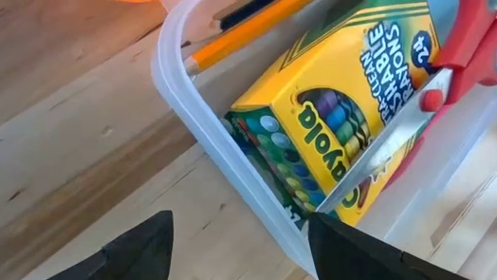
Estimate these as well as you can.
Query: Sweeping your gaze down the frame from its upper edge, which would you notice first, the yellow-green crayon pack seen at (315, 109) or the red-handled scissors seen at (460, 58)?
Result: the red-handled scissors
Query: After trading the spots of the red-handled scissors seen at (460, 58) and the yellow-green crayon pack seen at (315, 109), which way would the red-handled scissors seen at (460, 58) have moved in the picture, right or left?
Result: left
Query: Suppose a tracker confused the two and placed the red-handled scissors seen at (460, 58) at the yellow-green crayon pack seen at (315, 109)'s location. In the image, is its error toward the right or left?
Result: left
